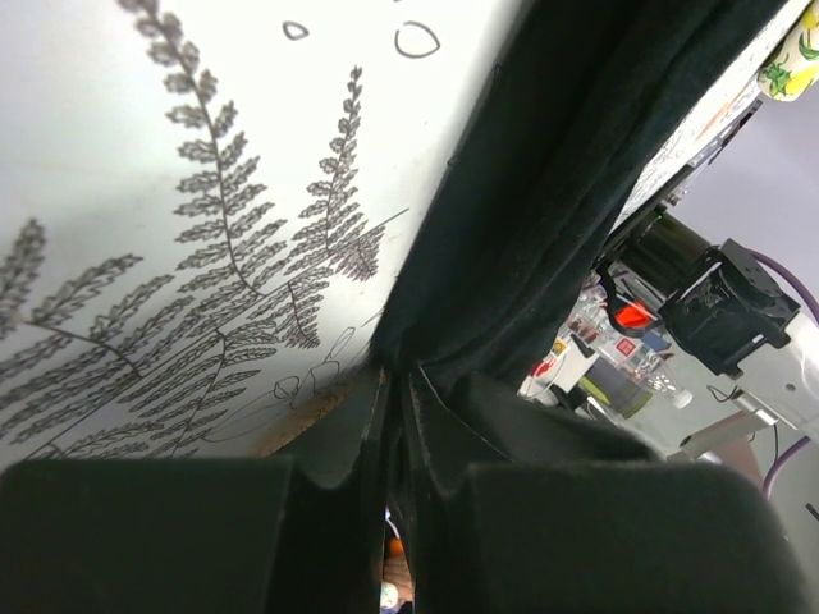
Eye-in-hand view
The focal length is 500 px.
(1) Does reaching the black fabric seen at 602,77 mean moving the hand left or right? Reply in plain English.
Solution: The lateral correction needed for the black fabric seen at 602,77 is to the right.
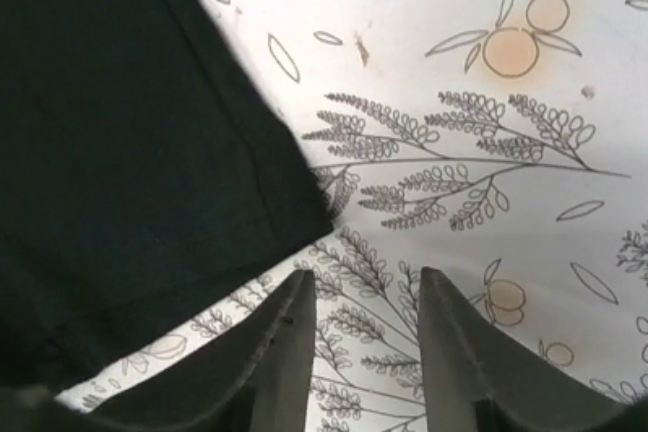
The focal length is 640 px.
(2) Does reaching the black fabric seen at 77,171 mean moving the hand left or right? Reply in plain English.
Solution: The lateral correction needed for the black fabric seen at 77,171 is to the left.
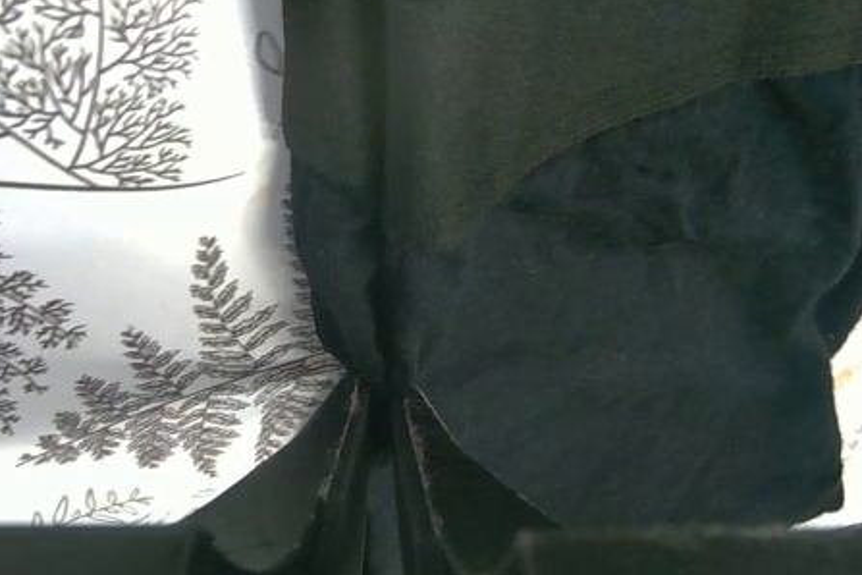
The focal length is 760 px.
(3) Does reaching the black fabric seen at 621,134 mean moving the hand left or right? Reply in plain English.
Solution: The lateral correction needed for the black fabric seen at 621,134 is to the right.
